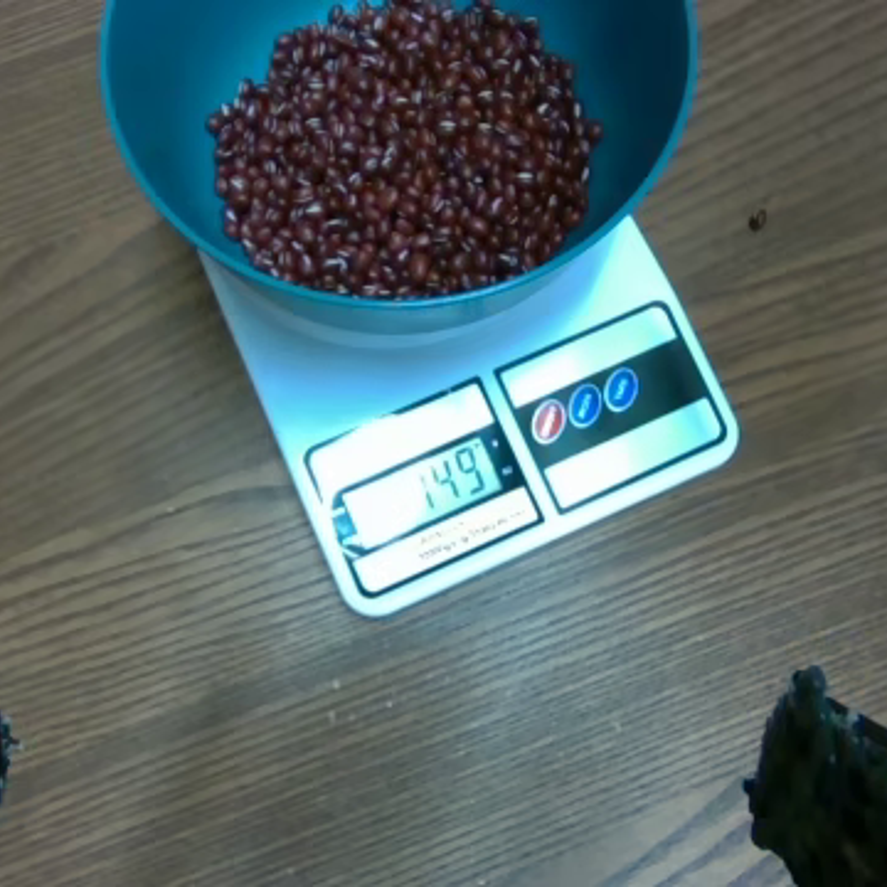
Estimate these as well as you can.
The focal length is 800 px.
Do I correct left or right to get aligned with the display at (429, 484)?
right
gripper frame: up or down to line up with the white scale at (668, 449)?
down
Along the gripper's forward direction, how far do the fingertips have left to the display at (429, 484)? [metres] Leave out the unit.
0.17
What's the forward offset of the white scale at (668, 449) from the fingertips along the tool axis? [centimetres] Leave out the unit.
18
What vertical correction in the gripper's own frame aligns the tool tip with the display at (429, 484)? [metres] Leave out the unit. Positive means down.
0.06
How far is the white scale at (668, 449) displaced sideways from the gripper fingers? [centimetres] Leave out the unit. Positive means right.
10
